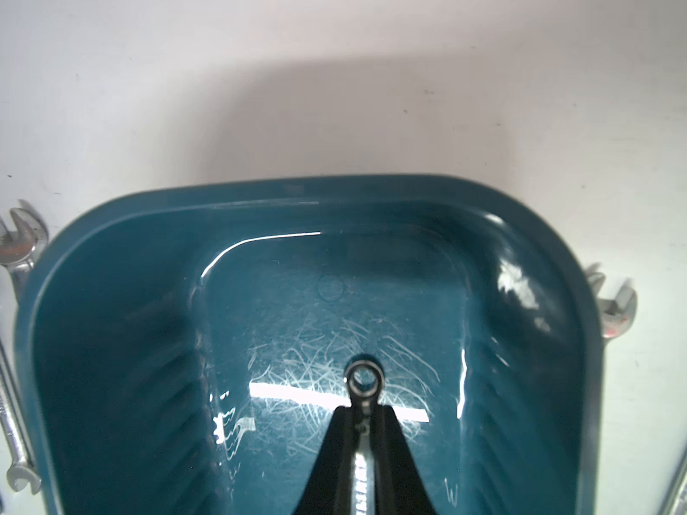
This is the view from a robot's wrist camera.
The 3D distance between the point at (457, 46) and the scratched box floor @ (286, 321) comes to 14 cm.
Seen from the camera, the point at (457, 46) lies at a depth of 12 cm.
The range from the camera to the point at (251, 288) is 14 cm.
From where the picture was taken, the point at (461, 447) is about 15 cm away.
